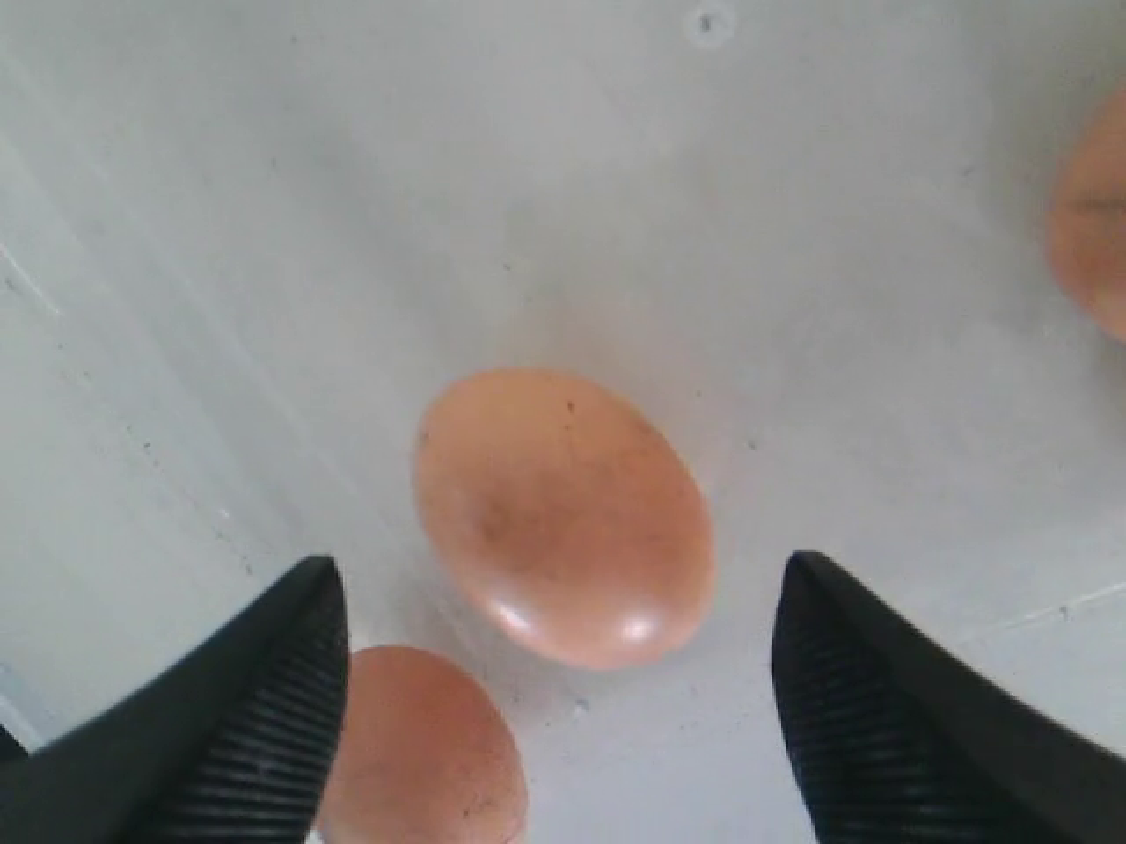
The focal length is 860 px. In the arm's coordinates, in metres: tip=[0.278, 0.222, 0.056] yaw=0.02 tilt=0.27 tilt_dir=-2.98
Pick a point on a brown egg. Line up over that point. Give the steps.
Brown egg: pixel (572, 505)
Spot straight below the gripper: (580, 560)
Error right in the image: about -0.002 m
Error up in the image: about 0.008 m
Image right, in the arm's axes = (cos(yaw), sin(yaw)) = (cos(0.02), sin(0.02)) = (1.000, 0.020)
Image up, in the arm's axes = (-sin(yaw), cos(yaw)) = (-0.020, 1.000)
Move = error right * image right + error up * image up = -0.002 * (1.000, 0.020) + 0.008 * (-0.020, 1.000) = (-0.002, 0.008) m
Goal = tip + move = (0.278, 0.222) + (-0.002, 0.008) = (0.276, 0.230) m
Length of the move = sqrt((-0.002)^2 + 0.008^2) = 0.008 m
Lined up before the move (within 0.02 m)? 0.008 < 0.02, so yes
